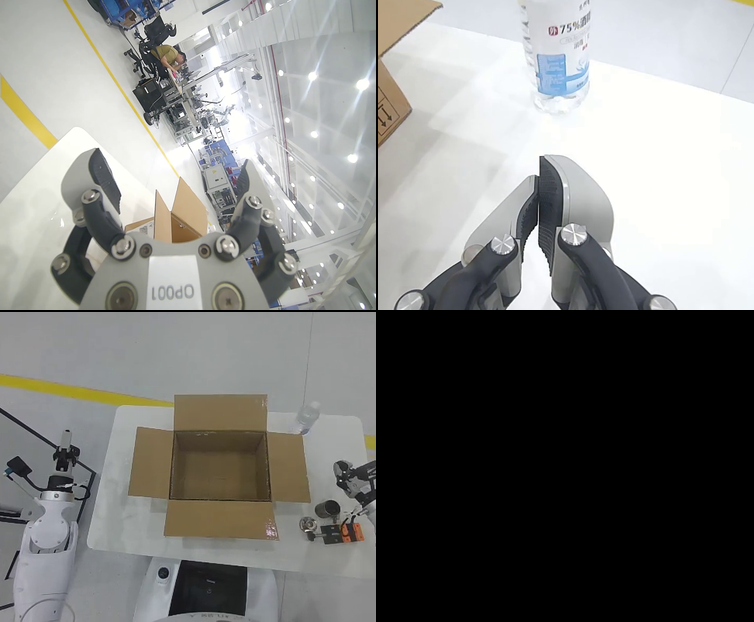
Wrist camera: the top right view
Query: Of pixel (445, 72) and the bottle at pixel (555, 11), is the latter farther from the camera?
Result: no
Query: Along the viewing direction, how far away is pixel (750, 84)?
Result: 129.7 cm
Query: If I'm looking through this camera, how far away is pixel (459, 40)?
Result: 38.8 cm
